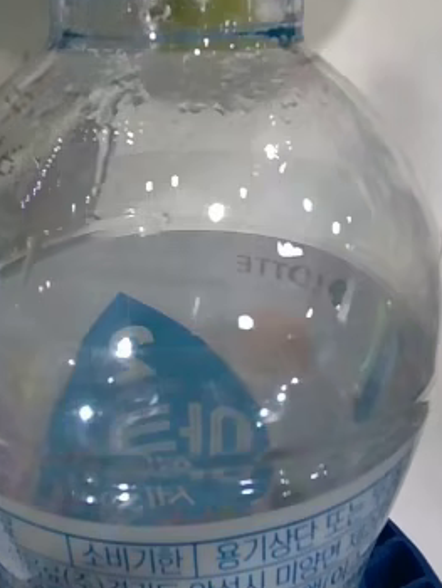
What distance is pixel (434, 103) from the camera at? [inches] 18.4
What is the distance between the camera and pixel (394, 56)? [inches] 18.5
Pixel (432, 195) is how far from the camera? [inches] 18.0
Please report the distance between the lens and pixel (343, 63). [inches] 18.2
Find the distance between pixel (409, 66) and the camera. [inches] 18.5
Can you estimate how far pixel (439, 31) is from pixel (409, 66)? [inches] 1.5
